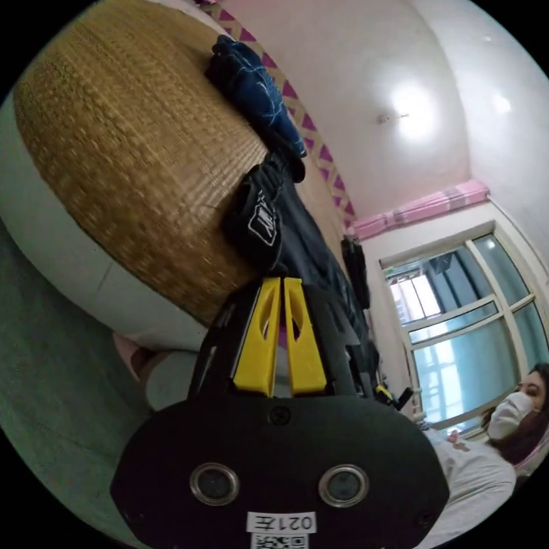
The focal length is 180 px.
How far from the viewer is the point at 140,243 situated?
8.4 centimetres

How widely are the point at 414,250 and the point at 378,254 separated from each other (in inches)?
15.15

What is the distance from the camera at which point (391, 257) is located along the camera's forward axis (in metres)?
1.628

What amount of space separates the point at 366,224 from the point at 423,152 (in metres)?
1.055

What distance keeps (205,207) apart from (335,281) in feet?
1.334

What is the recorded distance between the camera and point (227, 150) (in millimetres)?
170

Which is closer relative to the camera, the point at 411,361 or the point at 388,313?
the point at 411,361

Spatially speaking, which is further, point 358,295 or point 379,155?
point 379,155

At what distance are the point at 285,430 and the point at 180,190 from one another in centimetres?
13.6

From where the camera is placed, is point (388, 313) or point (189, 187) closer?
point (189, 187)

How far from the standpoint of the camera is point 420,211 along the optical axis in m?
1.517

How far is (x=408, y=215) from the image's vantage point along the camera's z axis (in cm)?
160.5

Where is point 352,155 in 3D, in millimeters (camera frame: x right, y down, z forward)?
(764, -1188, 1501)

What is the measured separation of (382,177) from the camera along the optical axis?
5.159 feet

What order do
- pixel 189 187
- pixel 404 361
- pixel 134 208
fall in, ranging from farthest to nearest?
pixel 404 361, pixel 189 187, pixel 134 208

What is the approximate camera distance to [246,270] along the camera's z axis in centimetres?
14.7

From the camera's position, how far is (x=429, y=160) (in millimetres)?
1258

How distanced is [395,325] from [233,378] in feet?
5.245

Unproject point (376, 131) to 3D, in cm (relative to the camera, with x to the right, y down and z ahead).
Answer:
(94.1, -136.2, 125.2)

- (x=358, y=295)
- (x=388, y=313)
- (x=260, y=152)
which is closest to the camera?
(x=260, y=152)

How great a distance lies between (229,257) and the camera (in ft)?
0.438

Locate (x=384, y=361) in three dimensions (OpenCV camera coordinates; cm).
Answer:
(83.2, 66.6, 115.1)

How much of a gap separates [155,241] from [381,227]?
2177mm
